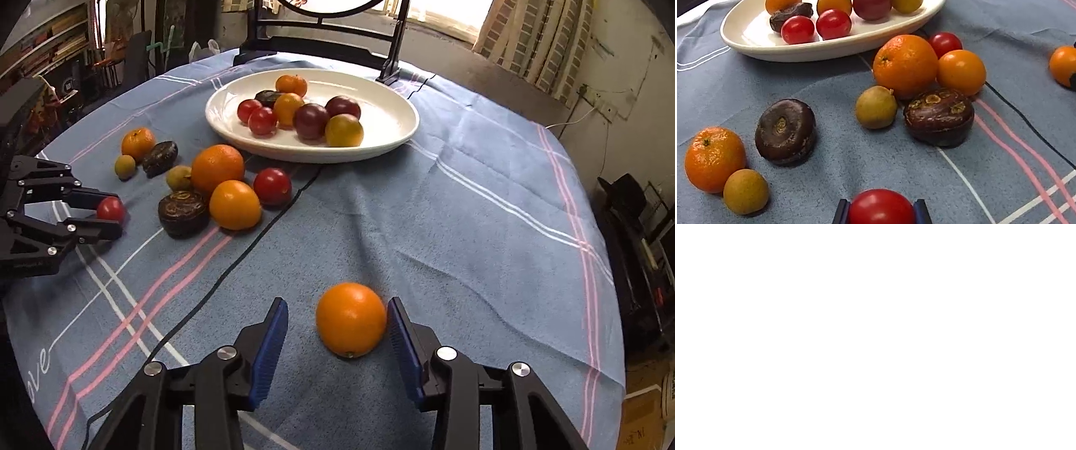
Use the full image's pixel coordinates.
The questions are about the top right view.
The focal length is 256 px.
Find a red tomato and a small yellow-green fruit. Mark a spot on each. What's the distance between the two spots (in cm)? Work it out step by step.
Red tomato: pixel (882, 219), depth ≈ 10.2 cm
Small yellow-green fruit: pixel (876, 107), depth ≈ 14.8 cm
Offset in the image plane ≈ 5.3 cm
Depth offset = 14.8 - 10.2 = 4.6 cm
Distance = √(offset in the image plane² + depth offset²) = √(5.3² + 4.6²) = 7.0 cm
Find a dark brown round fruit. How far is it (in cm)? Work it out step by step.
Position in the image: (939, 116)
Opposite edges: (905, 107), (971, 126)
Span in the image = √((971 - 905)² + (126 - 107)²) = 69 px
Real span ≈ 4.0 cm
Distance from the camera = focal length × real span / span in the image = 256 × 4.0 / 69 = 14.8 cm
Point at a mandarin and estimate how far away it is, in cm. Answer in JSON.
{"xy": [715, 159], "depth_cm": 12.3}
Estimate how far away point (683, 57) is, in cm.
24.8
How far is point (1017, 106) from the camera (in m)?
0.168
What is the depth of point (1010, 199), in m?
0.125
